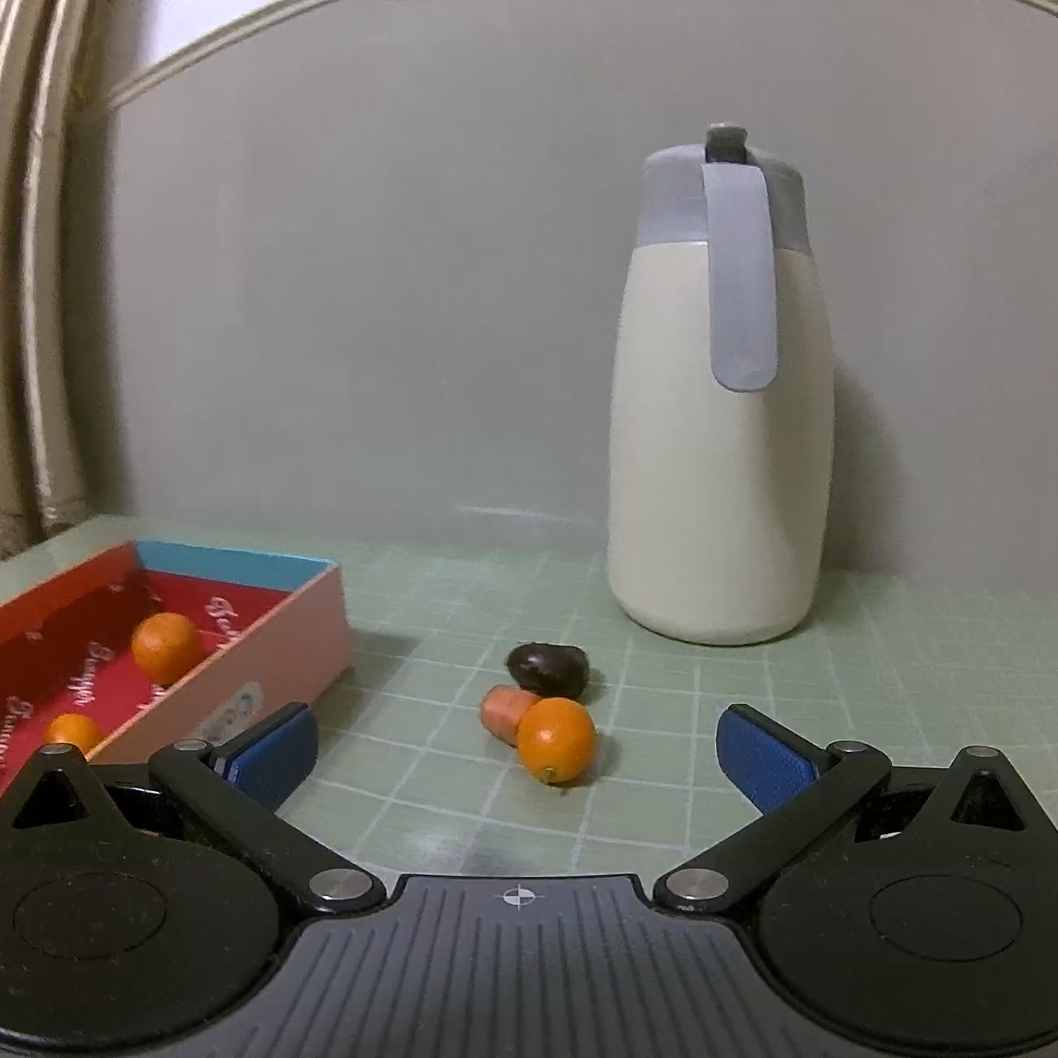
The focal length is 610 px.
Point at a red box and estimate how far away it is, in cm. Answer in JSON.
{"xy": [47, 655], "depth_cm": 26.8}
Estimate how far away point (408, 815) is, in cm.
21.3
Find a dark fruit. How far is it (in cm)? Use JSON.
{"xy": [549, 670], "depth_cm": 26.6}
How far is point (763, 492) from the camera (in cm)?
28.0
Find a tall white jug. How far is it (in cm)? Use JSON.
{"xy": [707, 519], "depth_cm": 29.2}
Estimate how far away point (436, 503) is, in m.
0.52
